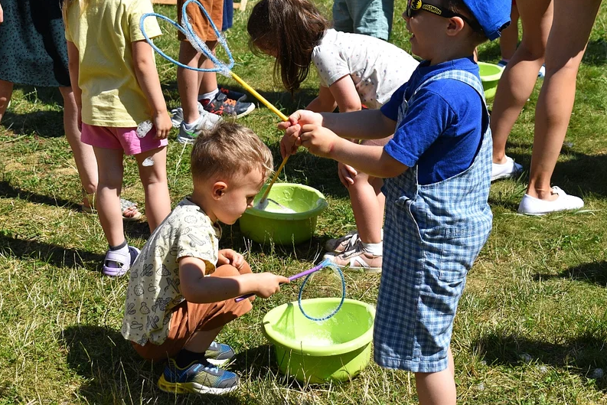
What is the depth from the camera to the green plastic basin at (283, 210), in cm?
374.2
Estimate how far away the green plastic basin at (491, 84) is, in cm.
542.8
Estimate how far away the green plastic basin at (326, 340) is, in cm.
287.7
